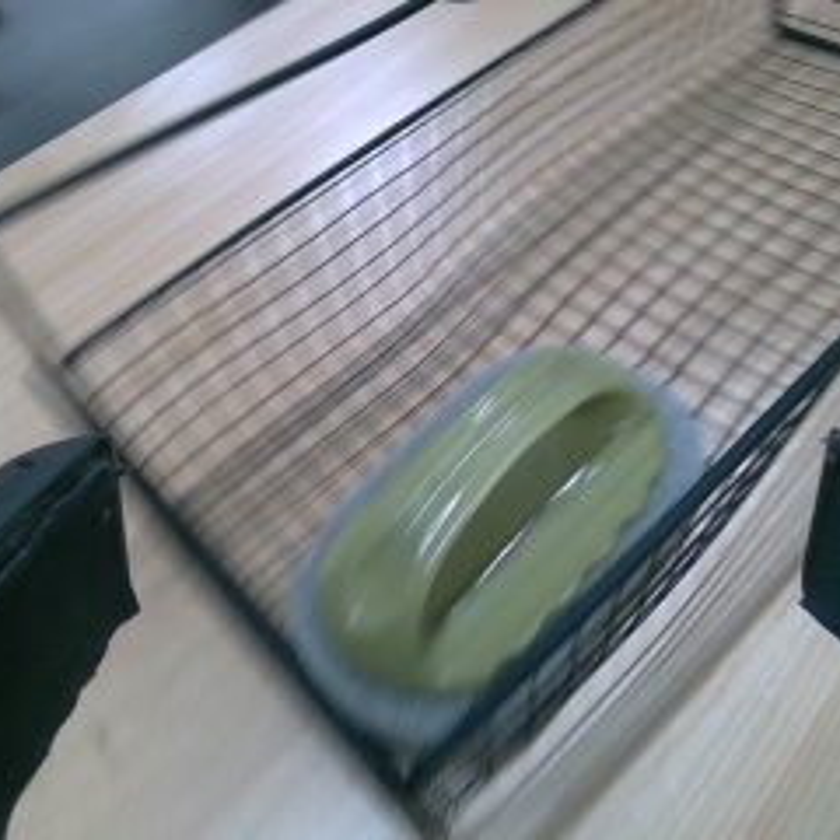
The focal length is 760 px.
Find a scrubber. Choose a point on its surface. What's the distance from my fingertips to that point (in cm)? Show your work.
Where the fingertips would meet: pixel (446, 470), depth ≈ 11.4 cm
Scrubber: pixel (547, 463), depth ≈ 20.3 cm
Ahead = object depth − fingertip depth = 20.3 − 11.4 = 8.9 cm
Right of the fingertips ≈ 3.5 cm
Down from the fingertips ≈ 0.4 cm
Total distance = √(ahead² + right² + down²) = √(8.9² + 3.5² + 0.4²) = 9.6 cm
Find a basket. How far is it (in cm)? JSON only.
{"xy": [677, 197], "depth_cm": 31.4}
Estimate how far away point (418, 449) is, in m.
0.215
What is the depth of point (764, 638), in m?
0.212
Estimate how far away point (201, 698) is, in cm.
22.7
